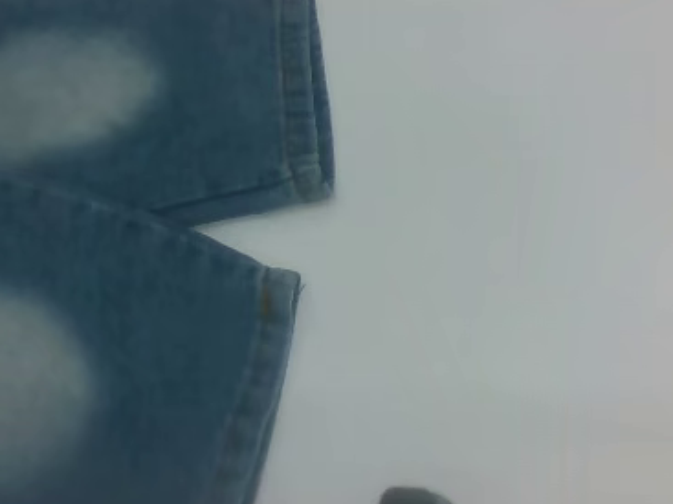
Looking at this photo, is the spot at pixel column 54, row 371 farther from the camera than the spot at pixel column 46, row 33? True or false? false
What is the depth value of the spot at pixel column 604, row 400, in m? 0.516
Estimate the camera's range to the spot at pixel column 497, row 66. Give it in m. 0.655
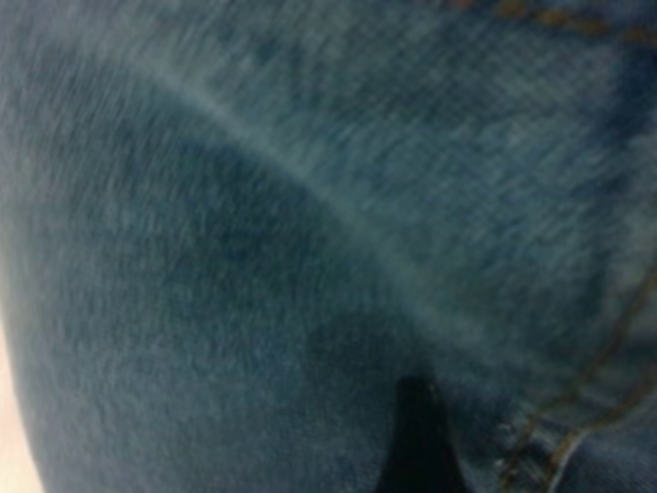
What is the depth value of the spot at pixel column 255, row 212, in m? 0.128
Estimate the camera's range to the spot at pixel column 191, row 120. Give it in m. 0.126
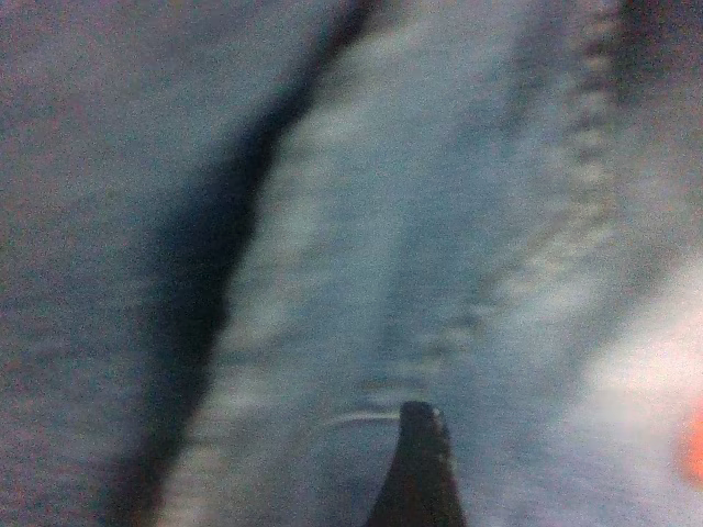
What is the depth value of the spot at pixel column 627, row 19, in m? 0.188
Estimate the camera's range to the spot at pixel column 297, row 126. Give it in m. 0.238
